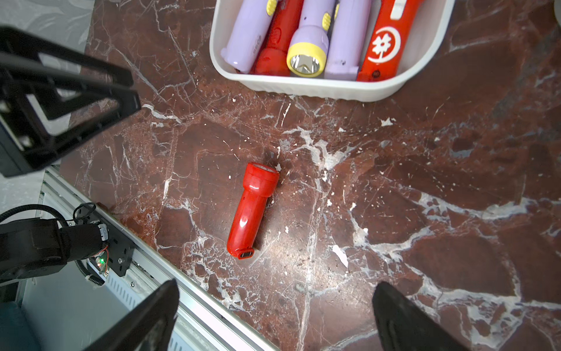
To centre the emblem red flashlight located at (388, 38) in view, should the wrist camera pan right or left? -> right
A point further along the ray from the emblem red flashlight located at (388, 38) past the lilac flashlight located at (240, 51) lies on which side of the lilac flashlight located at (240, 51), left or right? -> left
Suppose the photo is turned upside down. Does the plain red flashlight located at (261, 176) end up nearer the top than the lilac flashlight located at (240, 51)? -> yes
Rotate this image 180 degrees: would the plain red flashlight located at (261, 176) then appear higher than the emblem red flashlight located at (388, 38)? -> yes
